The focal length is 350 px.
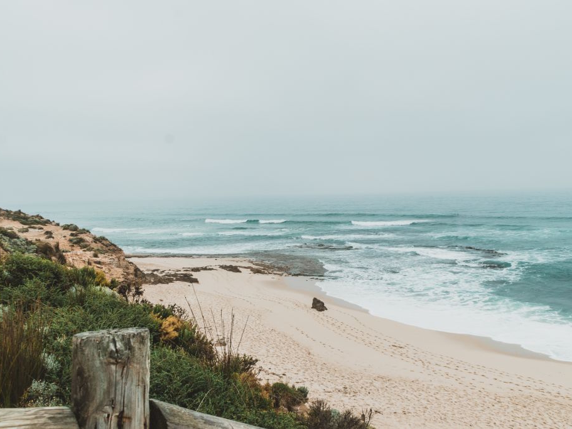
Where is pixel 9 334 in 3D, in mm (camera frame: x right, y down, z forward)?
(-2323, 1010, 3010)

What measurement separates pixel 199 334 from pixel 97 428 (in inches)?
212

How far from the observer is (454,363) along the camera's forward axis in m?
10.9

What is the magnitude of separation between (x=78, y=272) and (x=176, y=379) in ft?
17.3

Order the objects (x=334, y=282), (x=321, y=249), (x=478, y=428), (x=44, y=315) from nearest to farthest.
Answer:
1. (x=44, y=315)
2. (x=478, y=428)
3. (x=334, y=282)
4. (x=321, y=249)

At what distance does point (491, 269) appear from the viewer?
2387 cm

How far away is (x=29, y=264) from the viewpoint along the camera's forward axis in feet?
23.4

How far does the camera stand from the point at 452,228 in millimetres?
46840

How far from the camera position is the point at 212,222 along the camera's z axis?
6379cm

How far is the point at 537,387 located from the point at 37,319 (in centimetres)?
1166

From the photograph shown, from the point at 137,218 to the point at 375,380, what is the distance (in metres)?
76.7

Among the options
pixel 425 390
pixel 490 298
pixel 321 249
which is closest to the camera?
pixel 425 390

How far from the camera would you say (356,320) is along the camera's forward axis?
14.9 m

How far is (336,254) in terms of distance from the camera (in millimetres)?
31417

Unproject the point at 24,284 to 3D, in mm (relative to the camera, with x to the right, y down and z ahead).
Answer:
(-4688, 1259, 6436)

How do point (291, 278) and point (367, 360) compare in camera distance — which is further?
point (291, 278)

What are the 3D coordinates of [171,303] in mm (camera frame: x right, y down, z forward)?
(-5245, 4090, 16324)

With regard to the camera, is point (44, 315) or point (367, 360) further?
point (367, 360)

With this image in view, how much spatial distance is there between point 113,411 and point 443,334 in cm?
1435

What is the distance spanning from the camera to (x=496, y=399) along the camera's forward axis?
8712 mm

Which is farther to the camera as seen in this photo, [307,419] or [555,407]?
[555,407]

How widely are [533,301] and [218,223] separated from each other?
51593mm

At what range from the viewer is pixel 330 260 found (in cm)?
2881
